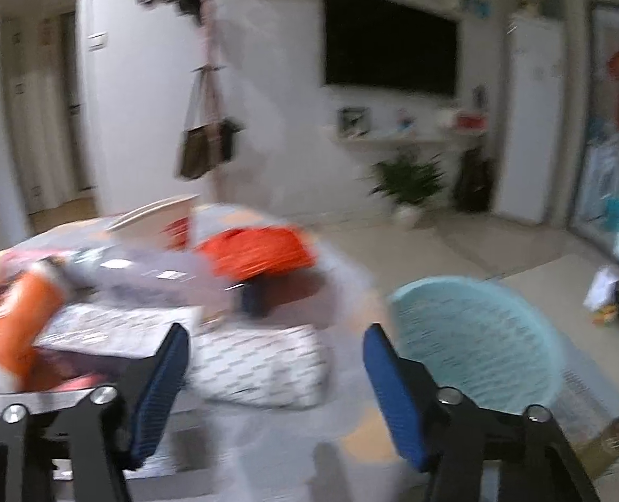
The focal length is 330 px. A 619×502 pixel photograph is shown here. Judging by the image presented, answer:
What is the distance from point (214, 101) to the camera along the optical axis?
4.583 ft

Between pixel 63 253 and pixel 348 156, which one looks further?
pixel 348 156

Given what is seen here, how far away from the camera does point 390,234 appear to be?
6.793 feet

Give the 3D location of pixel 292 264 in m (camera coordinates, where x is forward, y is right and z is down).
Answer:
(0.259, -0.013, 0.011)

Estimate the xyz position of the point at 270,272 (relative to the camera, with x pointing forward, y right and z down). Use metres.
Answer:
(0.252, -0.030, 0.016)

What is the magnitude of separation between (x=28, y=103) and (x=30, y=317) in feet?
10.742

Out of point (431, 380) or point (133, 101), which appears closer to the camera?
point (431, 380)

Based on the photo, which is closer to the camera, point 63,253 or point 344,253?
point 63,253

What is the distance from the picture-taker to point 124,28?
3.990 feet

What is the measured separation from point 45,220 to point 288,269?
3.093 metres

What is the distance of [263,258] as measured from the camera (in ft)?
0.802

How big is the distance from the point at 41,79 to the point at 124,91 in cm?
173.7

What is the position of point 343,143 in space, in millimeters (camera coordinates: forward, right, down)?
(1986, 220, -672)

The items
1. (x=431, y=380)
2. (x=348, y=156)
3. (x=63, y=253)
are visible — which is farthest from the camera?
(x=348, y=156)

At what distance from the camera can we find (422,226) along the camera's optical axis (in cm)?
220.0

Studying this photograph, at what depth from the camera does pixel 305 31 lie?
5.133ft

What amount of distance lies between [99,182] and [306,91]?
51.54 inches

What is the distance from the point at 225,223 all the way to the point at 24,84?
126.44 inches

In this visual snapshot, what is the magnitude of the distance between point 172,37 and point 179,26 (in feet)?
0.219

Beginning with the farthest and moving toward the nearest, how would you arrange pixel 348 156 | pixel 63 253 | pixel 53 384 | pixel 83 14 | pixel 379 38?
pixel 348 156 → pixel 379 38 → pixel 83 14 → pixel 63 253 → pixel 53 384

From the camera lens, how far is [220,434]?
0.593 feet

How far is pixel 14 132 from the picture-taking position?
77.22 inches

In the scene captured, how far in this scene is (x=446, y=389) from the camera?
0.079m
